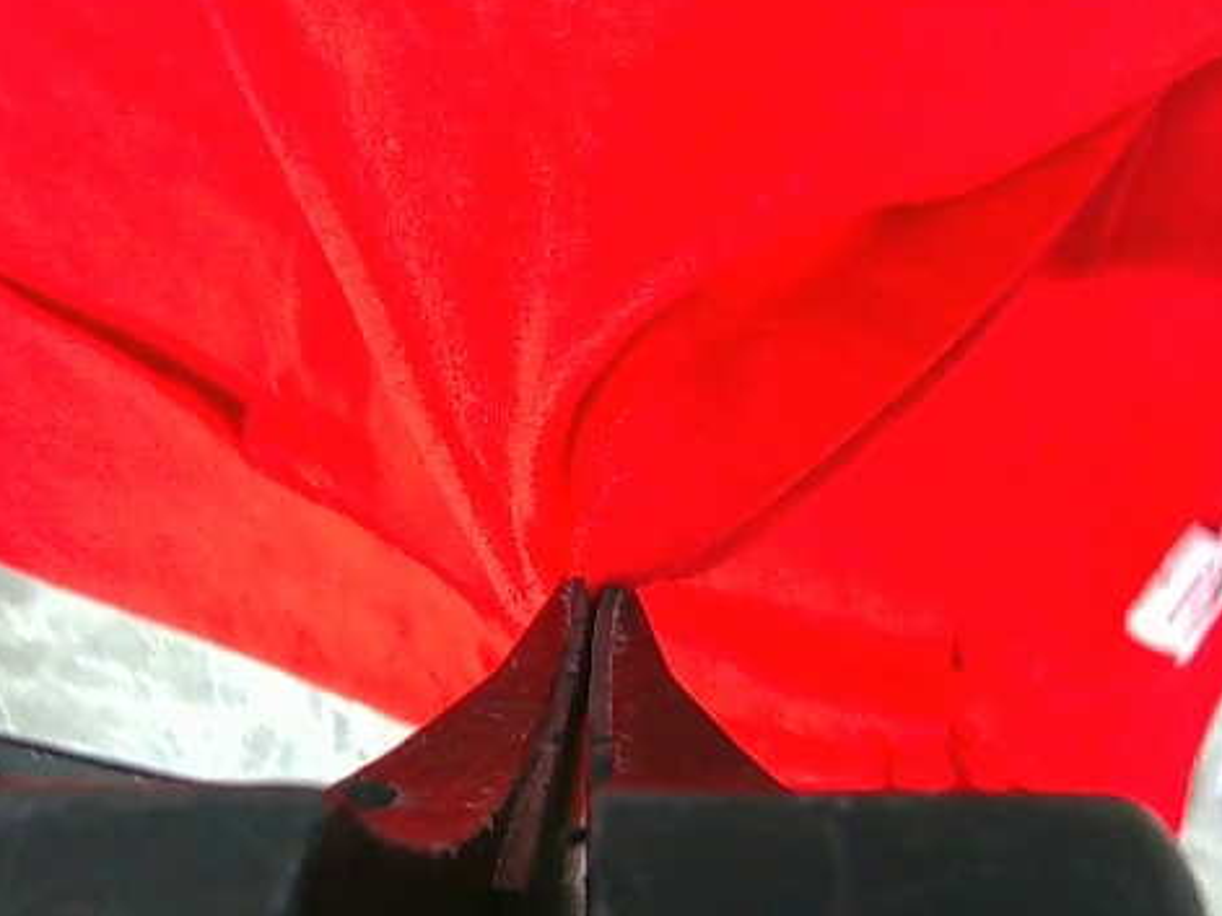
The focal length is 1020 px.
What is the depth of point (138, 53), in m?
0.22
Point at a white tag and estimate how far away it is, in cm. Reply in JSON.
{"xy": [1186, 595], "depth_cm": 21.0}
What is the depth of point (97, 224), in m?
0.25
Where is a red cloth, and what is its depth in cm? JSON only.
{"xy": [1083, 302], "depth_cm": 19.6}
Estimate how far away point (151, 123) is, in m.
0.23
